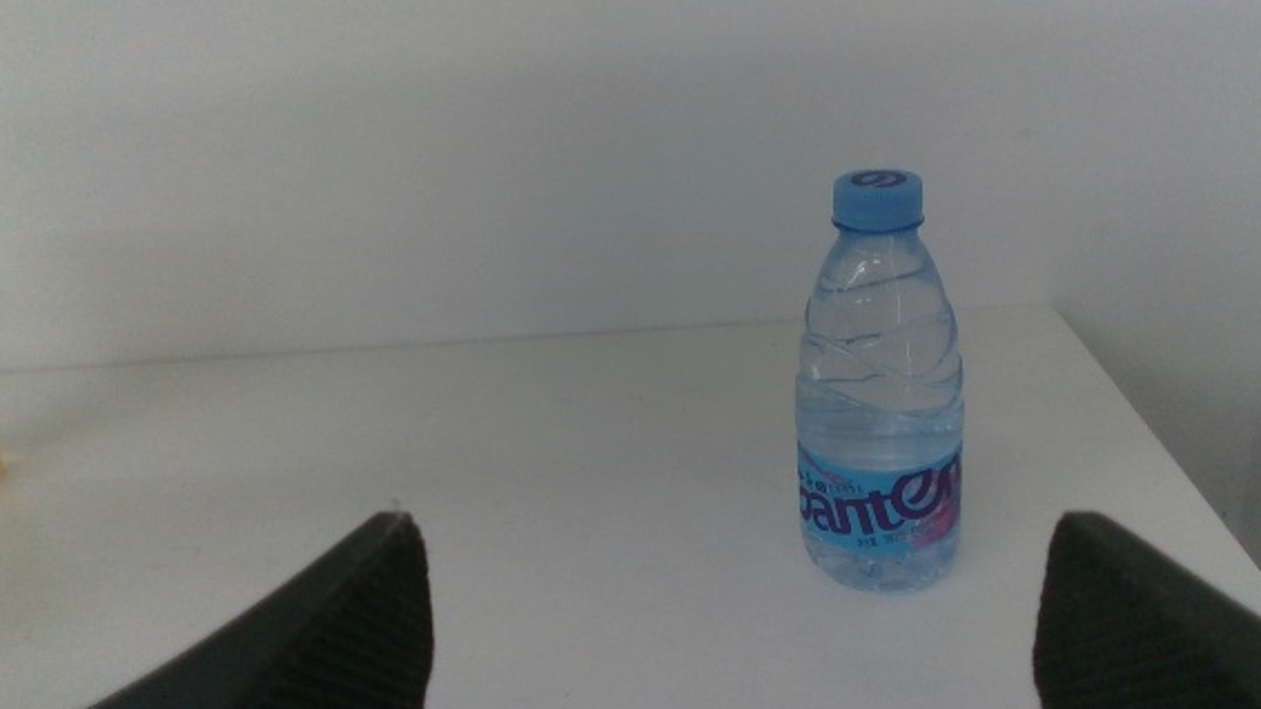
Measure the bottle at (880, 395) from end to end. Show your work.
Physical span: about 16.7 cm
Opposite edges: (880, 170), (880, 589)
Span in the image = 589 - 170 = 419 px
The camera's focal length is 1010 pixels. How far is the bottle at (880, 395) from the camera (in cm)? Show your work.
Distance from the camera = focal length * physical span / span in the image = 1010 * 16.7 / 419 = 40.3 cm
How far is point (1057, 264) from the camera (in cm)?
64.6
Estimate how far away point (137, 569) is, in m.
0.450
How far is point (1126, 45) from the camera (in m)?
0.586
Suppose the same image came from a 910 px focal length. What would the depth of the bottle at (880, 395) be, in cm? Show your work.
Distance from the camera = focal length * physical span / span in the image = 910 * 16.7 / 419 = 36.3 cm
